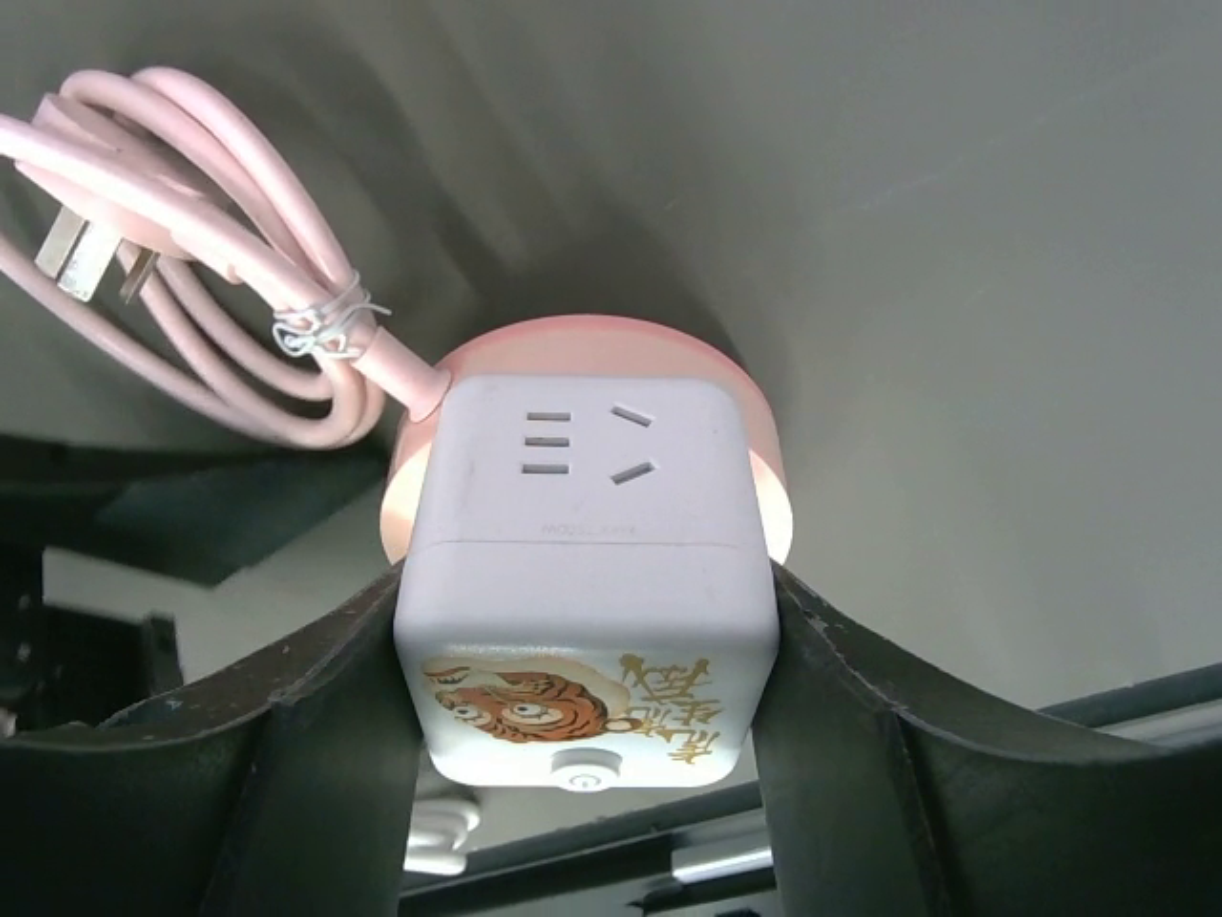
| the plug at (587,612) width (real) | 52 mm |
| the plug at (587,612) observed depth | 100 mm |
